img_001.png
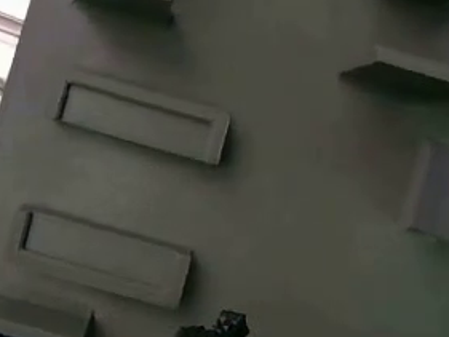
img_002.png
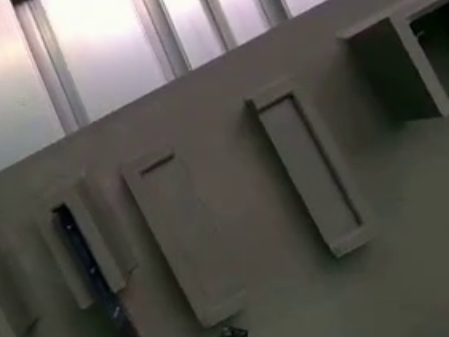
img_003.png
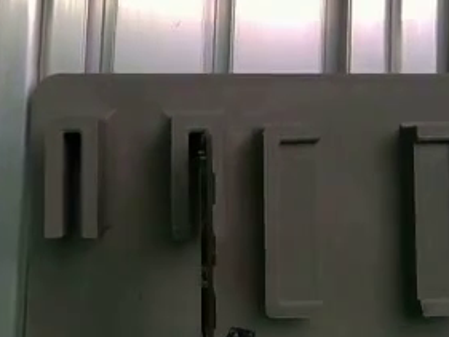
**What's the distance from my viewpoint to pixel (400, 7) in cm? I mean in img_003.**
21.8

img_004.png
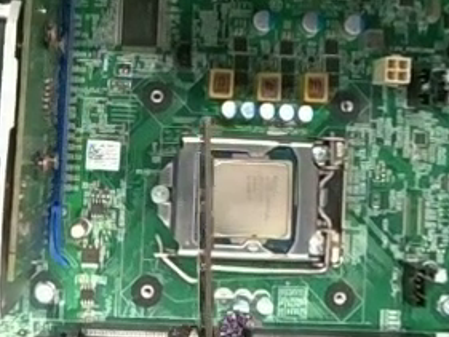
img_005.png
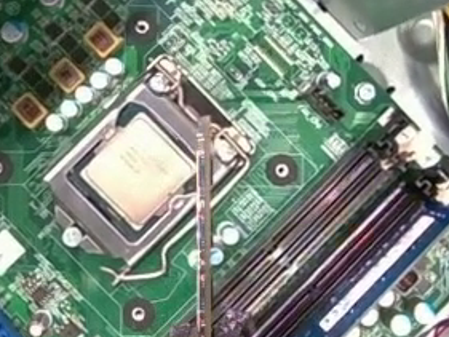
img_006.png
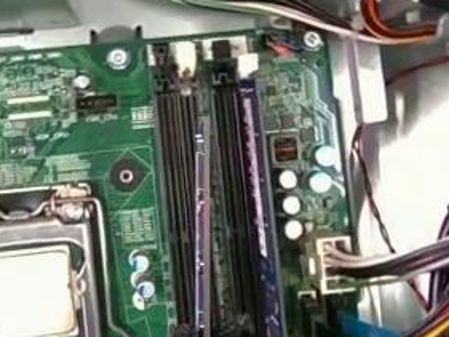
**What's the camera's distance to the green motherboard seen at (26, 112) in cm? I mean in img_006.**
22.6

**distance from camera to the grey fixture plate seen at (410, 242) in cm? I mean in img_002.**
22.3

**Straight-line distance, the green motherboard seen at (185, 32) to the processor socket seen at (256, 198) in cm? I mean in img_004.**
7.0

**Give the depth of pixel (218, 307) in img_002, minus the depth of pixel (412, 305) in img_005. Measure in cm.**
-4.3

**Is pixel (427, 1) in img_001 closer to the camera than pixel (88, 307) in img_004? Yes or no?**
Yes.

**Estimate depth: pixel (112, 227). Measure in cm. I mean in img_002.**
20.8

